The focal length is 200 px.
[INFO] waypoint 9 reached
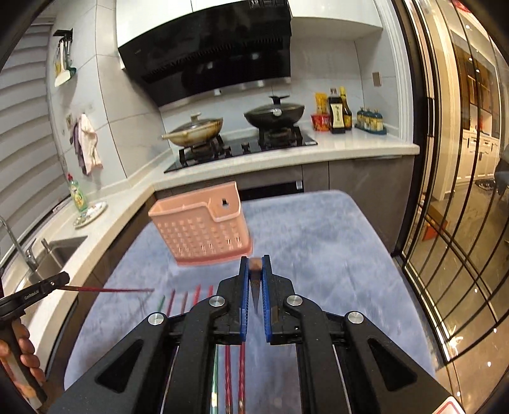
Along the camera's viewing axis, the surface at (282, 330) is 62 mm out.
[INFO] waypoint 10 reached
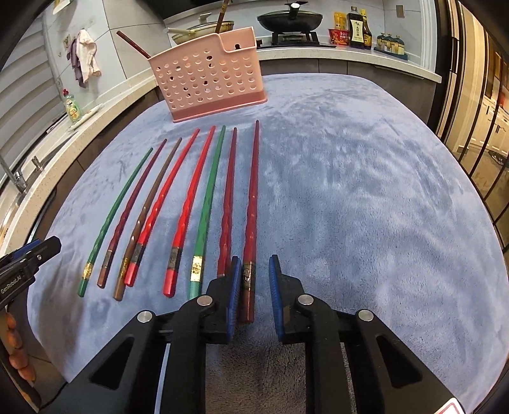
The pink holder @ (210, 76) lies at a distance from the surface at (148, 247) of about 274 mm.
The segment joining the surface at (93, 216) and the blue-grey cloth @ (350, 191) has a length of 307 mm.
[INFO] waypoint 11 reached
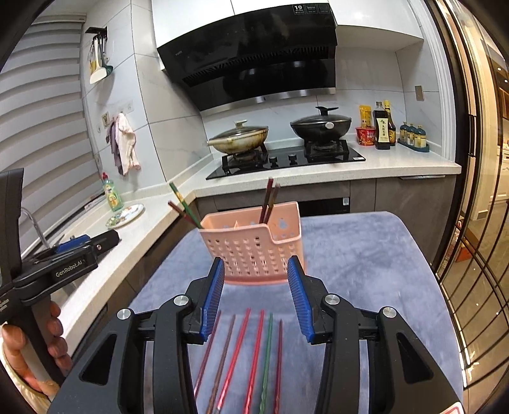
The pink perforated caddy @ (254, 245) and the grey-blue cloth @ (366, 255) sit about 249 mm from each other.
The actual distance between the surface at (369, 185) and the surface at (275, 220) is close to 553 mm.
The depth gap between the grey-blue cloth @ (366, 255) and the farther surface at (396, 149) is 465 mm.
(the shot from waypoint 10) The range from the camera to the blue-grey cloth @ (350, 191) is 152 mm.
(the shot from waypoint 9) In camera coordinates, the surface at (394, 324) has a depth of 207 mm.
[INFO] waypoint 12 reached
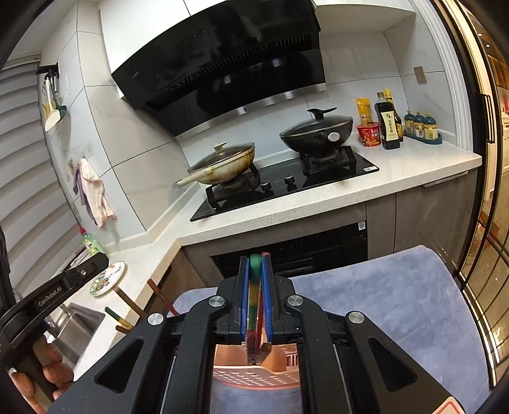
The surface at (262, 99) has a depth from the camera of 880 mm.
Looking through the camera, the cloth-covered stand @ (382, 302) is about 276 mm away.
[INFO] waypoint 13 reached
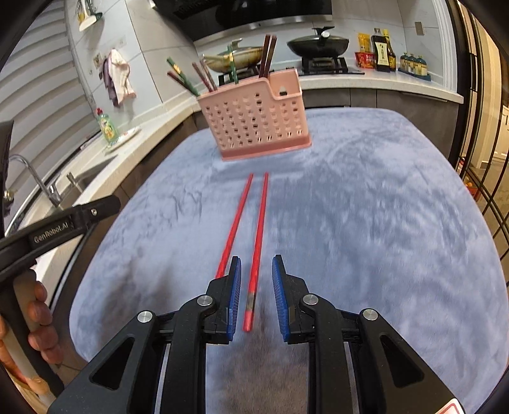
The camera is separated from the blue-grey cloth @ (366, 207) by 216 mm.
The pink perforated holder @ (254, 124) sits 328 mm from the camera.
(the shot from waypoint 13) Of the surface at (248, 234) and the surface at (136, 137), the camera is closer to the surface at (248, 234).
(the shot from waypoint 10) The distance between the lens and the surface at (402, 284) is 98 mm.
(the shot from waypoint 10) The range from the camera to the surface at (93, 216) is 203 mm.
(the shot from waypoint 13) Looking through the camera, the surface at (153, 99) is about 732 mm away.
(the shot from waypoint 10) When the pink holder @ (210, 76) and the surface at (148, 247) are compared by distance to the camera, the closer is the surface at (148, 247).
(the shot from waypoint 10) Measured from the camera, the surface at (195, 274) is 127 mm away.
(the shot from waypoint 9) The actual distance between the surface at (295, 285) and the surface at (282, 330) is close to 279 mm.
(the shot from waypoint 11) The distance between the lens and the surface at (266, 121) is 1195 mm.
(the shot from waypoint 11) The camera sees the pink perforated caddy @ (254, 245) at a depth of 342 mm.
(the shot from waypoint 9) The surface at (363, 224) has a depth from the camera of 416 mm.
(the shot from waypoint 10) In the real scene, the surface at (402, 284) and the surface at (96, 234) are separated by 302 mm, point to point.
